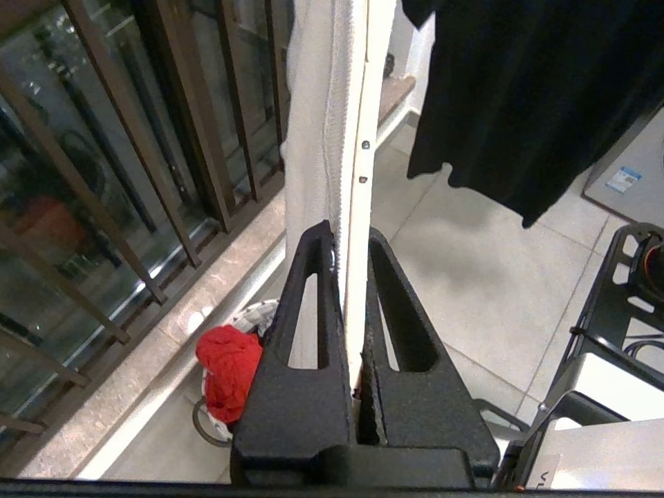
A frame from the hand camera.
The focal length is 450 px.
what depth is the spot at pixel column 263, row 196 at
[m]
It's roughly 1.280 m from the lens.
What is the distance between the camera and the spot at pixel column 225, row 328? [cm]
Approximately 102.7 cm.
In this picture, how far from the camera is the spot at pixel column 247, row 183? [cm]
It's about 123.5 cm away.
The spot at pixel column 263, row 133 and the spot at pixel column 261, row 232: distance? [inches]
approx 10.8 in
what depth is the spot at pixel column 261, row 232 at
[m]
1.266 m or so.
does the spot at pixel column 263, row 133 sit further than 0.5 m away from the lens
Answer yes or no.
Yes
